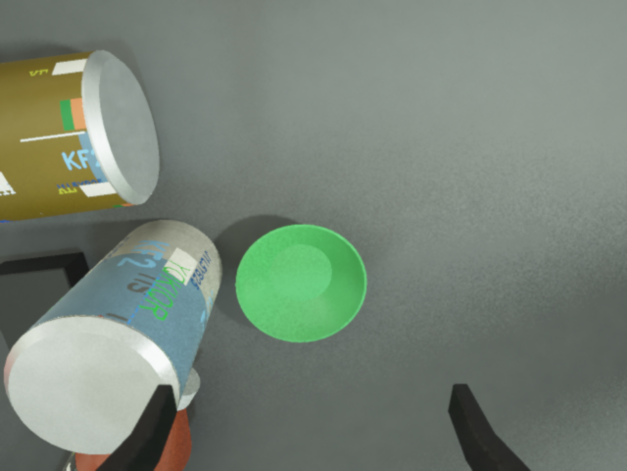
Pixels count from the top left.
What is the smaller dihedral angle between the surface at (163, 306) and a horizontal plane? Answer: 90°
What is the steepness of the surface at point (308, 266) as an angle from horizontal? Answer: 0°
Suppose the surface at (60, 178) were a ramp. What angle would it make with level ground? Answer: 23°
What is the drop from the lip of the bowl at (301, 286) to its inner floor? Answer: 0.019 metres
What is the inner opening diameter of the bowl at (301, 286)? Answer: 0.078 metres
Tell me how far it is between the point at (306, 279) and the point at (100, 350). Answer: 0.144 metres
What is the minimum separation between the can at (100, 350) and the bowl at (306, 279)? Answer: 0.011 metres
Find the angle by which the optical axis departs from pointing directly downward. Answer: 20°
